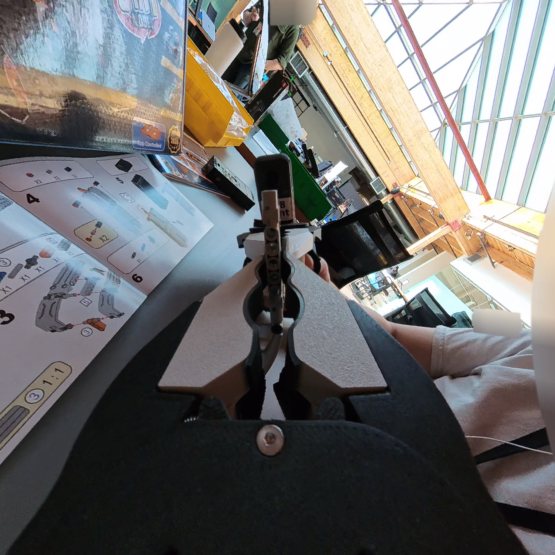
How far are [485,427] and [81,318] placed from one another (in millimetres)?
428

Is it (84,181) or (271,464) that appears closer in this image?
(271,464)

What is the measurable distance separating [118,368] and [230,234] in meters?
0.259

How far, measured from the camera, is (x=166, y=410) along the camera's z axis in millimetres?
59

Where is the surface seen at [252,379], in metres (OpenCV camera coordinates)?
(-0.008, 0.034, 0.077)

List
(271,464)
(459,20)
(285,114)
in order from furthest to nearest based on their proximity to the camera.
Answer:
(459,20) → (285,114) → (271,464)

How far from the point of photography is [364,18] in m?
4.648

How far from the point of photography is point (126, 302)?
154 millimetres

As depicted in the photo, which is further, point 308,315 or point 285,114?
point 285,114

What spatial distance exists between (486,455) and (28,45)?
52.5cm

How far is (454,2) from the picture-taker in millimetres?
4543

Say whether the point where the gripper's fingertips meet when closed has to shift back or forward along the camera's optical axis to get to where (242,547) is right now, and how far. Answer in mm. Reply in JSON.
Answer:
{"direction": "back", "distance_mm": 115}

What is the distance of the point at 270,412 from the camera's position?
0.729 feet

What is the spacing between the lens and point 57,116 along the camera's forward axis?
157mm

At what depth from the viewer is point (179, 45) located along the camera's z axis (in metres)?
0.249

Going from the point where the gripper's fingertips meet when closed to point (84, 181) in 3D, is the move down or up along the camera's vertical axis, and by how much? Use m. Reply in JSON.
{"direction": "up", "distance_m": 0.067}

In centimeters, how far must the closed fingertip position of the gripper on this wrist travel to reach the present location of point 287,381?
15.8

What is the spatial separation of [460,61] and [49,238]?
7.772 metres

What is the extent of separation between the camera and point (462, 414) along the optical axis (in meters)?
0.304

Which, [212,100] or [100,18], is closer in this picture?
[100,18]

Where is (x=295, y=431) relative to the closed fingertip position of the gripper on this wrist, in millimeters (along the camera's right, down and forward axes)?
(5, 48, -101)

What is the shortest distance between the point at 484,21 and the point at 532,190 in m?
3.438

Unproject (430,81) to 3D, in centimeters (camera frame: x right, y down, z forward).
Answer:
(319.9, -409.9, 486.7)

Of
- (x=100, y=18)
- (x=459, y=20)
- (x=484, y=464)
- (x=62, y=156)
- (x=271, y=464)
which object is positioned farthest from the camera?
(x=459, y=20)

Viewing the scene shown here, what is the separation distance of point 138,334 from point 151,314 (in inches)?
0.79

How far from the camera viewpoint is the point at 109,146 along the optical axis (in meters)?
0.202

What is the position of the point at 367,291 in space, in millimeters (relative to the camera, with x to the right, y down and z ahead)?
(1821, 283, 4695)
